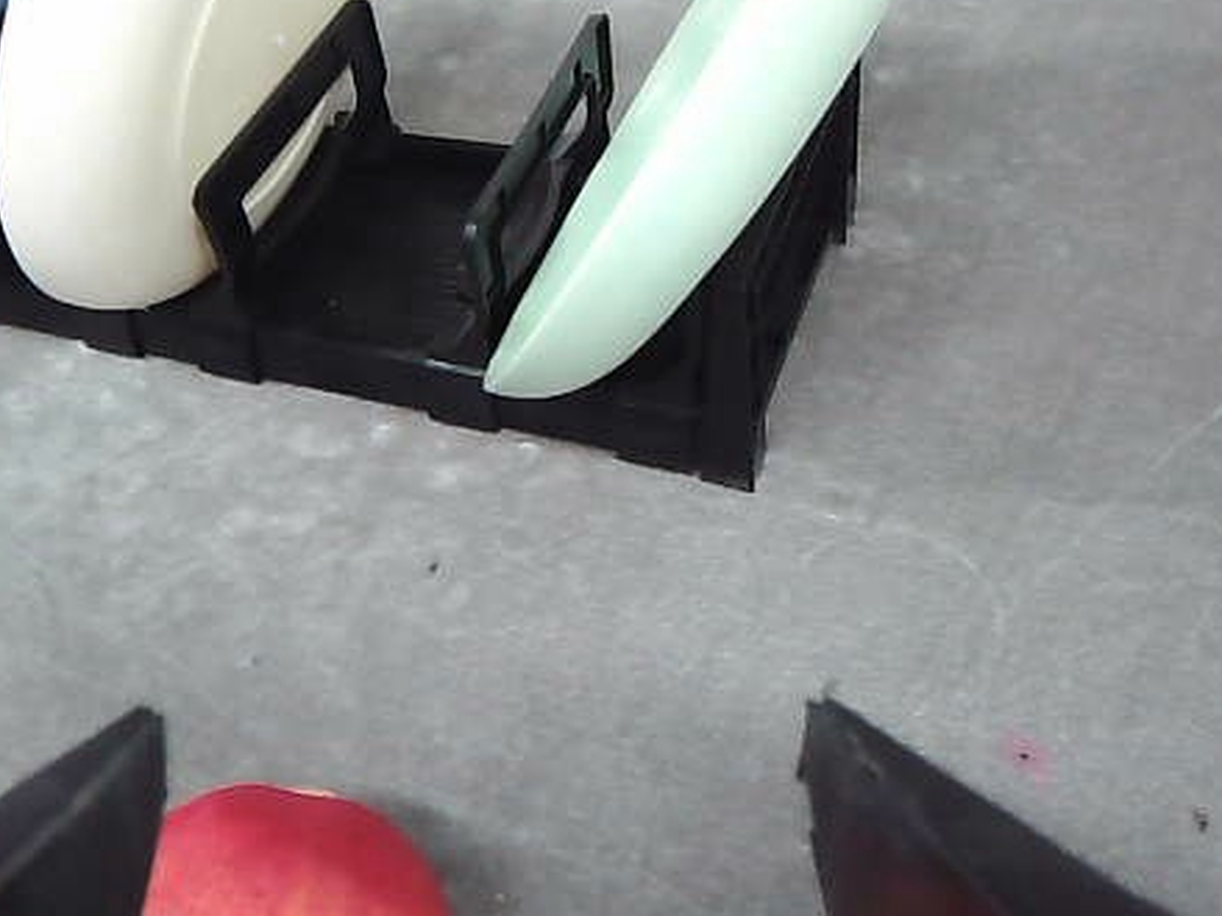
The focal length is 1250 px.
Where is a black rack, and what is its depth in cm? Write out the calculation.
Pixel: (379, 288)
Edge pixels: (271, 379), (351, 1)
Span in pixels = √((351 − 271)² + (379 − 1)²) = 386 px
True span ≈ 13.6 cm
Distance = focal length × true span ÷ span in pixels = 1250 × 13.6 ÷ 386 = 44.0 cm
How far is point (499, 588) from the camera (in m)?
0.36
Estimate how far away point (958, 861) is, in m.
0.09
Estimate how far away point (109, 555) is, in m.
0.39
